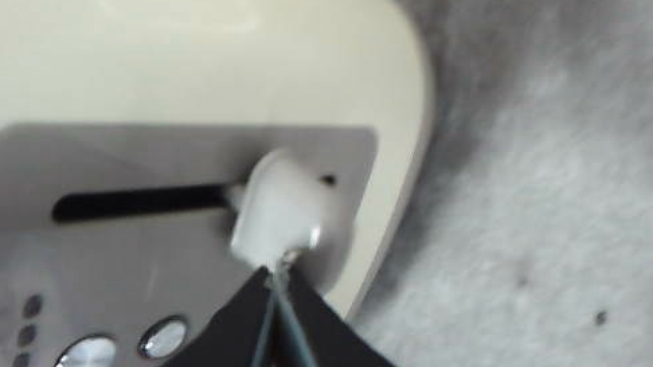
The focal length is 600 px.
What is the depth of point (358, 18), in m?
0.17
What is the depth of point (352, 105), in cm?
16.2
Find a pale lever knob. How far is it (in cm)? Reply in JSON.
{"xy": [280, 210], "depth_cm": 13.5}
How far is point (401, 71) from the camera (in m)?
0.17
